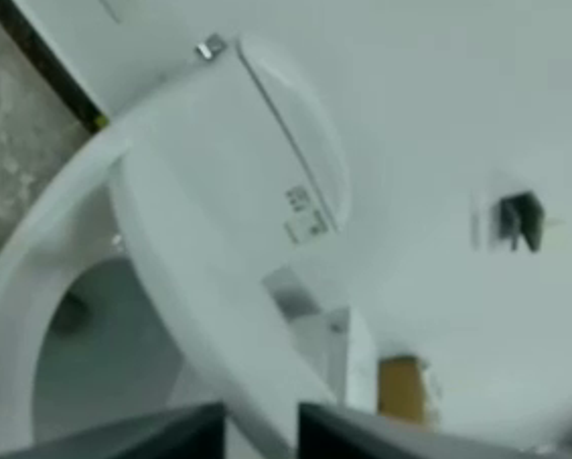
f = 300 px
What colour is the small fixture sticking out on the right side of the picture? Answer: Dark grey or black
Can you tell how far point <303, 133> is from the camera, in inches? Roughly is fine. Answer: Estimated at 18 inches.
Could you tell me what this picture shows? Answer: A tilted, slightly blurry view of a white toilet beside a pale wall, with dark gripper fingers at the bottom edge.
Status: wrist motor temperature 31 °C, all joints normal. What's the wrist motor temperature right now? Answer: 31 °C
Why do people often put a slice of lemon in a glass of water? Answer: It gives the water a fresh, slightly tangy flavour.
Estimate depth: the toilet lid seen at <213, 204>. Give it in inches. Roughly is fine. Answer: The toilet lid seen at <213, 204> sits about 20 inches away.
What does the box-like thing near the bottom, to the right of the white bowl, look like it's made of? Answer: Probably cardboard
